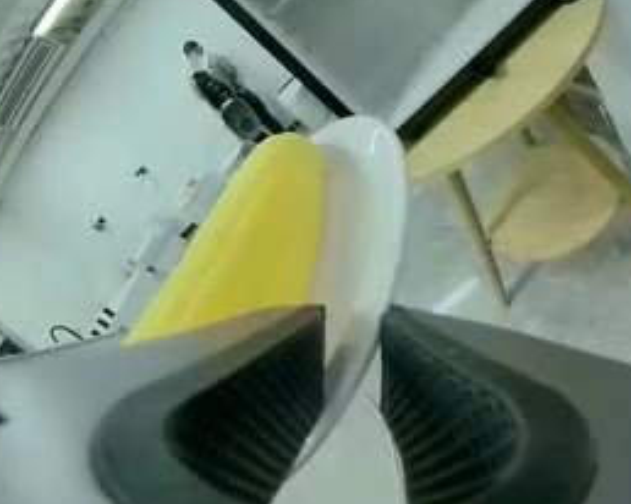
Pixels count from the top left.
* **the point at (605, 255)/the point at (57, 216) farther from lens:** the point at (57, 216)
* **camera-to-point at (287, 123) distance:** 3.49 metres
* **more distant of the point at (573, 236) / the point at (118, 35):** the point at (118, 35)
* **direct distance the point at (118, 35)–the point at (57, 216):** 2.34 metres
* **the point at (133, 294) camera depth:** 2.64 metres
